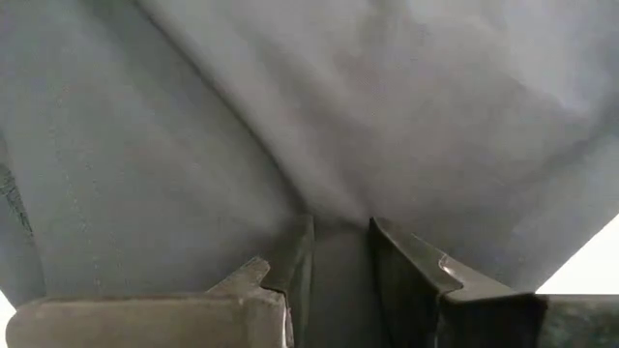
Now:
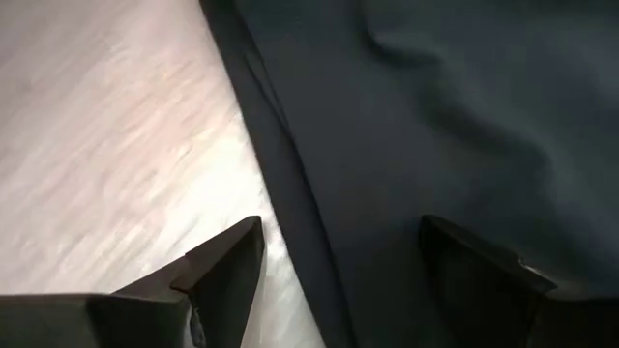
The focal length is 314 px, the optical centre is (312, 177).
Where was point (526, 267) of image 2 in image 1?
on the gripper
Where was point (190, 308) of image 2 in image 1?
on the gripper
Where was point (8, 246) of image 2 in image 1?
out of view
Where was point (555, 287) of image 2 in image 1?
on the gripper
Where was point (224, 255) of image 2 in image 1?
on the gripper
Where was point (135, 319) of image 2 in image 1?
on the gripper
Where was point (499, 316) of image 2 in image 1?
on the gripper
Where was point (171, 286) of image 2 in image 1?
on the gripper
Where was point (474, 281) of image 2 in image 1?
on the gripper
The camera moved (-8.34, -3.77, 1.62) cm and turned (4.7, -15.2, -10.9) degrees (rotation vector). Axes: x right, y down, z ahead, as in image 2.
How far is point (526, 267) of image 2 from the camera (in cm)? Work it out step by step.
Match in image 1: it moves with the camera, so can't triangulate
Depth by eye ≈ 6.8 cm
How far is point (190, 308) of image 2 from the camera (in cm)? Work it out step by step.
Match in image 1: it moves with the camera, so can't triangulate
Depth by eye ≈ 5.8 cm
